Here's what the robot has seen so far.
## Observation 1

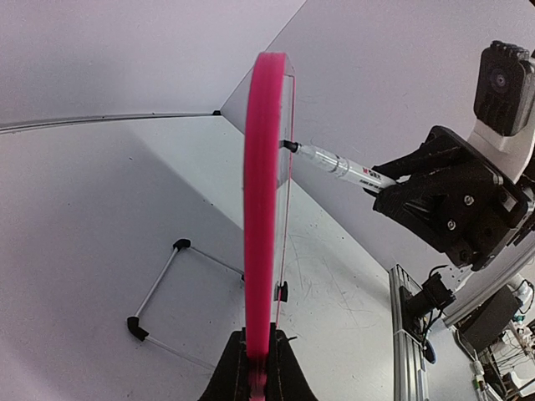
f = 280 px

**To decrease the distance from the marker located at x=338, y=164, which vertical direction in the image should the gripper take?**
Up

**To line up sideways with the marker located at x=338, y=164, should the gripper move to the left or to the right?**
Right

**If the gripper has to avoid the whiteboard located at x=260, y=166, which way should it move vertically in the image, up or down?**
Down

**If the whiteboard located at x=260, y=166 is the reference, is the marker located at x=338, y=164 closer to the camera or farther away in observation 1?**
Farther

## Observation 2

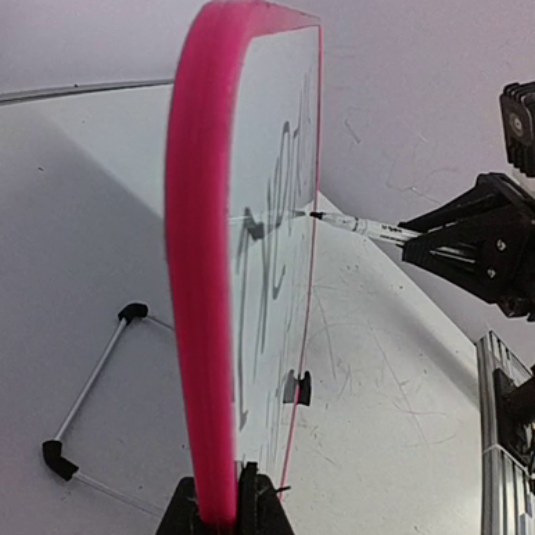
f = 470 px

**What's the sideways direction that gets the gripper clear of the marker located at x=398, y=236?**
Left

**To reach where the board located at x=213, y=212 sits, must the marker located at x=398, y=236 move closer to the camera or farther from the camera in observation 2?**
Closer

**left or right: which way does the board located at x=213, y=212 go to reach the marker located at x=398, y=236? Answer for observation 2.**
Right

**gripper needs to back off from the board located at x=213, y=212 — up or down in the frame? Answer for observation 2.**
Down

